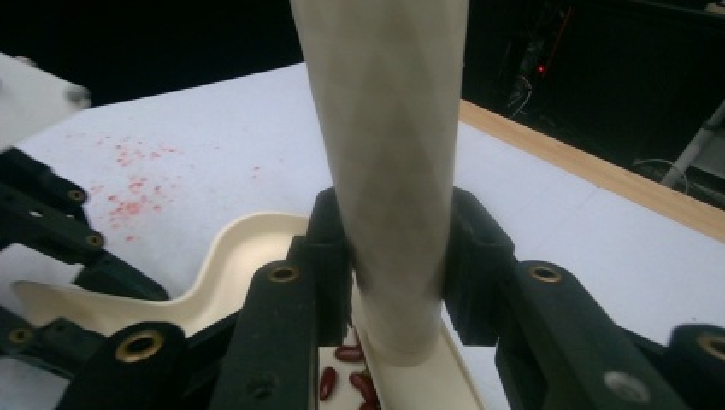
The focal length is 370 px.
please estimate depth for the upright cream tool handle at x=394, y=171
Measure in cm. 6.5 centimetres
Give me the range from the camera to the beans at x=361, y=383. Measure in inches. 7.1 inches
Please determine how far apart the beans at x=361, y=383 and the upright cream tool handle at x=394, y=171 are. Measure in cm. 14.7 centimetres
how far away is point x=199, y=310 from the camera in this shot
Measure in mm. 191 millimetres
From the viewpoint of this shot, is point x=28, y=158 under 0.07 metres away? no
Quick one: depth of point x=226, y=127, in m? 0.366 metres
